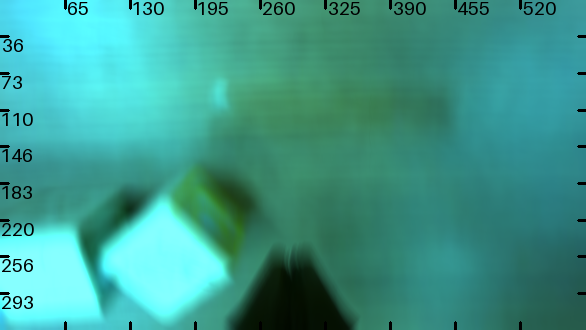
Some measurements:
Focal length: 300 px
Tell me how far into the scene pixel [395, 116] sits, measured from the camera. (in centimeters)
10.8 cm
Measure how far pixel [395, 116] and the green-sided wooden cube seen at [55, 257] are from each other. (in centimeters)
12.0 cm
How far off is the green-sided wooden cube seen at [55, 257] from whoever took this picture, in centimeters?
9.0 cm
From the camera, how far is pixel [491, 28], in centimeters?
9.9 cm
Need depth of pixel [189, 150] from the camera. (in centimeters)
11.1 cm
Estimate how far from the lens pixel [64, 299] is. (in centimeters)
9.5 cm
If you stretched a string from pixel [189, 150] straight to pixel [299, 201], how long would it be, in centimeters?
4.6 cm
